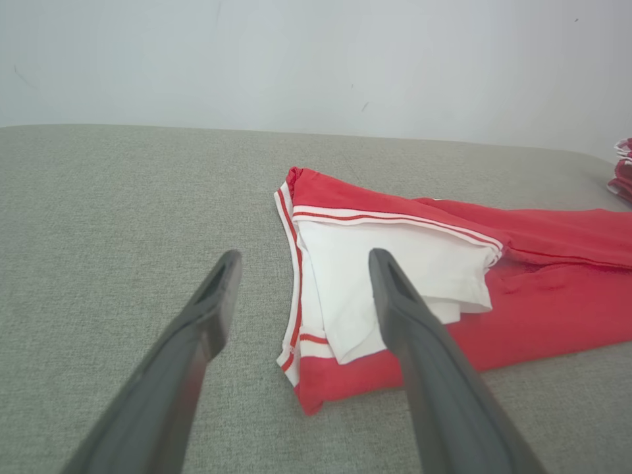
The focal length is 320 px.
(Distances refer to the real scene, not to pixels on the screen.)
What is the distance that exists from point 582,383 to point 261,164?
1.088 feet

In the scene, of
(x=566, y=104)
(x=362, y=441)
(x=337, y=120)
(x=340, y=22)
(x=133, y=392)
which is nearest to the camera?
(x=133, y=392)

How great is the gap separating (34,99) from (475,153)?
28.09 inches

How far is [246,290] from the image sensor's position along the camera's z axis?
0.723 ft

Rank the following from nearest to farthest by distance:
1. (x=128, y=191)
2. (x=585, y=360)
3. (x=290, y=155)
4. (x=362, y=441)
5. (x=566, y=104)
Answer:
1. (x=362, y=441)
2. (x=585, y=360)
3. (x=128, y=191)
4. (x=290, y=155)
5. (x=566, y=104)

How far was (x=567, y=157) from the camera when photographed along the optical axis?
1.788 feet

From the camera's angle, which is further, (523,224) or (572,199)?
(572,199)

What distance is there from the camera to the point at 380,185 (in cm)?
34.6

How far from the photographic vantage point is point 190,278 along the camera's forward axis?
0.22 meters

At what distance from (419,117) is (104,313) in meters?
0.64

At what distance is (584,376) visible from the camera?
219 millimetres

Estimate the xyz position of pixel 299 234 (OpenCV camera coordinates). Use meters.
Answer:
(-0.013, -0.002, 0.250)

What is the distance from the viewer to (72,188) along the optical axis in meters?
0.28

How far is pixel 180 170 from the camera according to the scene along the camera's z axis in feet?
1.05

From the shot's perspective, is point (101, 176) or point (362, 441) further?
point (101, 176)

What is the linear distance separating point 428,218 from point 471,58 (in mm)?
505

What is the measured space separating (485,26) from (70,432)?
29.94 inches

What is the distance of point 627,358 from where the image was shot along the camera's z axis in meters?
0.24

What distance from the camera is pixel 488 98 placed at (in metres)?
0.65

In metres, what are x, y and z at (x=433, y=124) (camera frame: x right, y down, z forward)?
(0.238, -0.229, 0.668)

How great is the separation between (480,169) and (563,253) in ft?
0.63

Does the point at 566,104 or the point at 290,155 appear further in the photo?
the point at 566,104

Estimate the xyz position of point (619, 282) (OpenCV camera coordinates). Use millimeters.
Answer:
(262, 39, 275)
